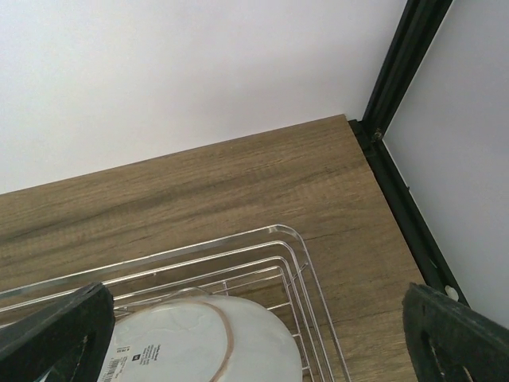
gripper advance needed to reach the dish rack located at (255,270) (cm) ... 21.7
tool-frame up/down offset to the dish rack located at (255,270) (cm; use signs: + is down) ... 16.6
